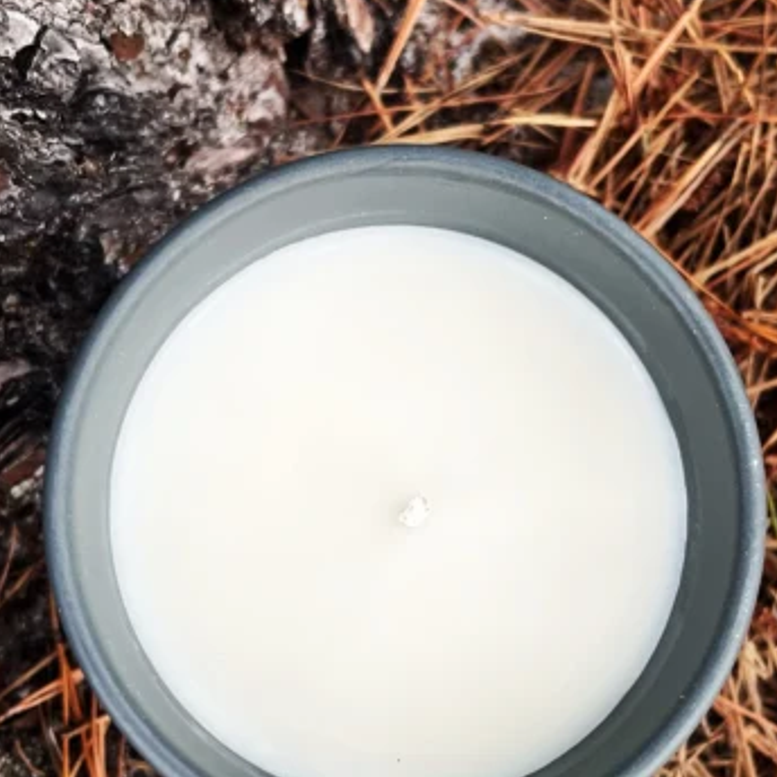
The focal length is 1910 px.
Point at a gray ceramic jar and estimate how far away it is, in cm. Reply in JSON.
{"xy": [629, 310], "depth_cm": 24.1}
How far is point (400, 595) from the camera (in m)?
0.240
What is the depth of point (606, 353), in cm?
24.3
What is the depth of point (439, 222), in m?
0.244
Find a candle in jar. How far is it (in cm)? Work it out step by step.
Pixel: (396, 516)
Opposite edges: (215, 290), (577, 741)
Apparent size = sqrt((577 - 215)^2 + (741 - 290)^2) = 578 px
Physical size ≈ 7.3 cm
Depth = focal length * physical size / apparent size = 1910 * 7.3 / 578 = 24.1 cm
